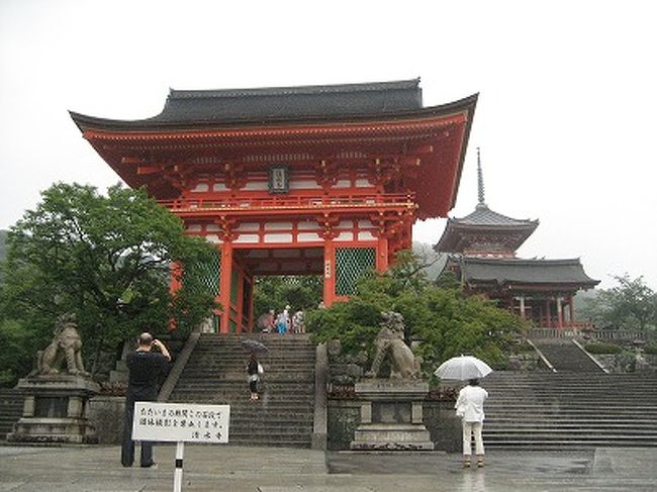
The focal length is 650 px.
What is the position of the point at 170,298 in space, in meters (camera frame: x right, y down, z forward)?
(-4.68, 1.56, 19.28)

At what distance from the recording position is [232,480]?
7.35 metres

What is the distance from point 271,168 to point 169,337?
8366mm

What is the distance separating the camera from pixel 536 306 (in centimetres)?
4553

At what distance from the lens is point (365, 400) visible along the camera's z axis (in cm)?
1295

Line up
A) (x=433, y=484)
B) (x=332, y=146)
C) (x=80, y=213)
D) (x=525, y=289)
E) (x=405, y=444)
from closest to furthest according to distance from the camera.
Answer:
1. (x=433, y=484)
2. (x=405, y=444)
3. (x=80, y=213)
4. (x=332, y=146)
5. (x=525, y=289)

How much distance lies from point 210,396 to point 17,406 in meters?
5.77

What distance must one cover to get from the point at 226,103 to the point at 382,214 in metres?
12.2

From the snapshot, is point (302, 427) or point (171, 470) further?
point (302, 427)

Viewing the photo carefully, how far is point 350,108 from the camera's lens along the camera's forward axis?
29.7 m

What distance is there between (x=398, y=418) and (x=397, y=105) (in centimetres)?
1955

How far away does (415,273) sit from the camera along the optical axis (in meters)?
19.4

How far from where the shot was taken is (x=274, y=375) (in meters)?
18.5

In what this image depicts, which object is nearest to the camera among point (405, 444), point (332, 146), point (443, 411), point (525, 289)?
point (405, 444)

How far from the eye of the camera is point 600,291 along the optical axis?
2229 inches

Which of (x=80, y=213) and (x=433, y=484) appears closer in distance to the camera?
(x=433, y=484)

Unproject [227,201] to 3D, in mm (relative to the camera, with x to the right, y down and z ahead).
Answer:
(-3961, -1752, 25641)

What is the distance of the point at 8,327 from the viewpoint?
1869 cm

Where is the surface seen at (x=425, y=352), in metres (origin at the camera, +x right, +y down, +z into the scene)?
(2.43, 2.67, 16.36)

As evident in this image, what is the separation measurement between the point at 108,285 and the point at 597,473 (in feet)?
45.6

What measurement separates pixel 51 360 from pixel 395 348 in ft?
23.7

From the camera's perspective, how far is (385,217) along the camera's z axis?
79.9 ft

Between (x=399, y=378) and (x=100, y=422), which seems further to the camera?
(x=100, y=422)
